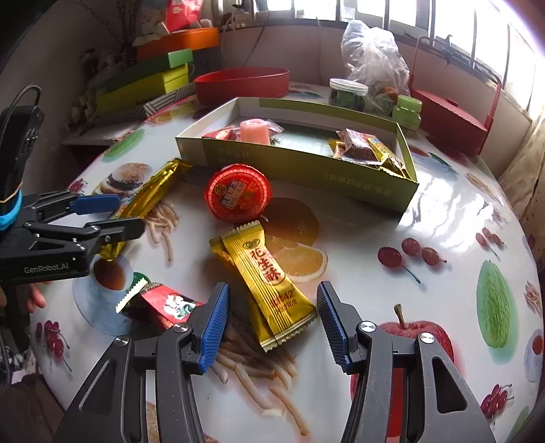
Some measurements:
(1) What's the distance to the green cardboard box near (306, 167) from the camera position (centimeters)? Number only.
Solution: 17.3
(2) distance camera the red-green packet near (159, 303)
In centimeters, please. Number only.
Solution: 10.4
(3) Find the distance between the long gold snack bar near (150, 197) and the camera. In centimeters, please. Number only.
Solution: 16.9
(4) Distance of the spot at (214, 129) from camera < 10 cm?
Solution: no
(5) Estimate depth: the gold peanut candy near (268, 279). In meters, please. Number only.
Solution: 0.116
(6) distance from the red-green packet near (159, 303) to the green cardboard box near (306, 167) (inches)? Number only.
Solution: 6.0
